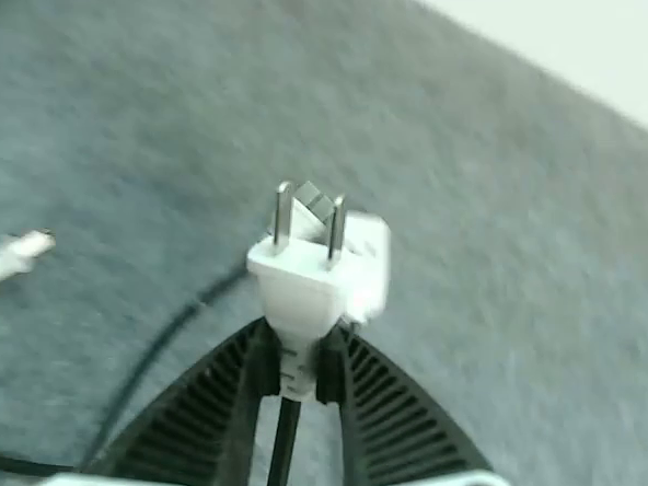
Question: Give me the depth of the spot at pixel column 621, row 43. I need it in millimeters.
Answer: The depth is 321 mm.

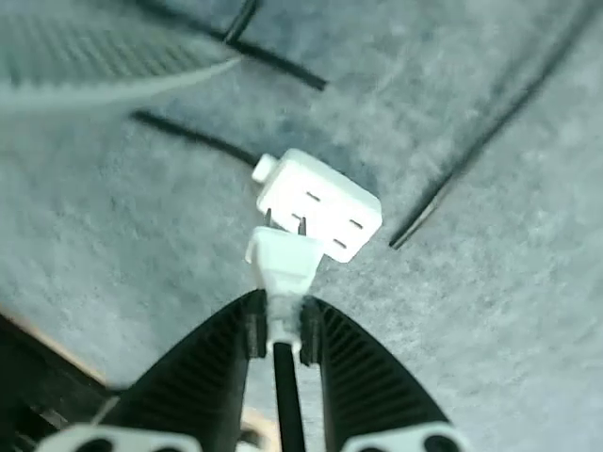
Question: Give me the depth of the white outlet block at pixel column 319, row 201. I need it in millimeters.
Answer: The depth is 173 mm.

